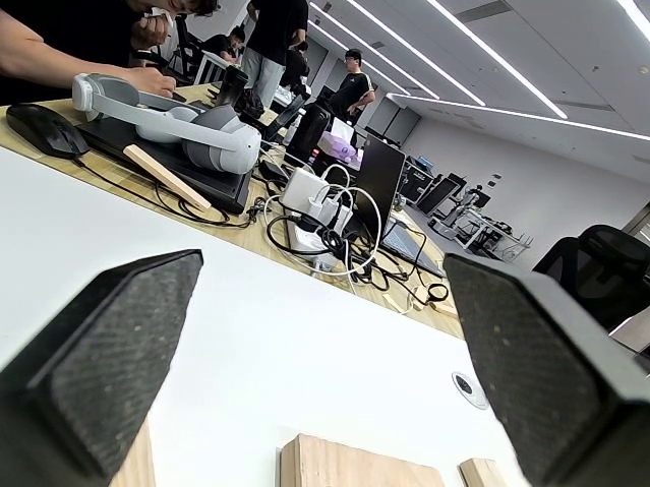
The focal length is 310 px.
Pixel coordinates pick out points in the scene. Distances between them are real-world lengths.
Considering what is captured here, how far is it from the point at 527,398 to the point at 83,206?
41.1 centimetres

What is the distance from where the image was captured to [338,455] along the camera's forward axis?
0.217m

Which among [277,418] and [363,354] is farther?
[363,354]

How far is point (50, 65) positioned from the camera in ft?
1.995

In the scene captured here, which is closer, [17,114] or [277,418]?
[277,418]

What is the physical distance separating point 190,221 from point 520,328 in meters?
0.438

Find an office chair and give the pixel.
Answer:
[600, 274]

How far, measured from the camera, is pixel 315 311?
397 mm

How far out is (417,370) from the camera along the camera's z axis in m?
0.409

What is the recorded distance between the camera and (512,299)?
6.4 cm

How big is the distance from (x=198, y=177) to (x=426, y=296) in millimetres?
512

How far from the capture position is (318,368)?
1.033ft

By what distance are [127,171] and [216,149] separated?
0.425 ft

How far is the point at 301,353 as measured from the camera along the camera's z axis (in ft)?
1.050

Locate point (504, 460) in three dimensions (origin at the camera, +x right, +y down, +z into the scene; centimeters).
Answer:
(20.5, 24.8, 34.8)

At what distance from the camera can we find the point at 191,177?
48.5cm

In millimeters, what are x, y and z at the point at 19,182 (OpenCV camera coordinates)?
(-311, -62, 310)

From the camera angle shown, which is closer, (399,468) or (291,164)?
(399,468)
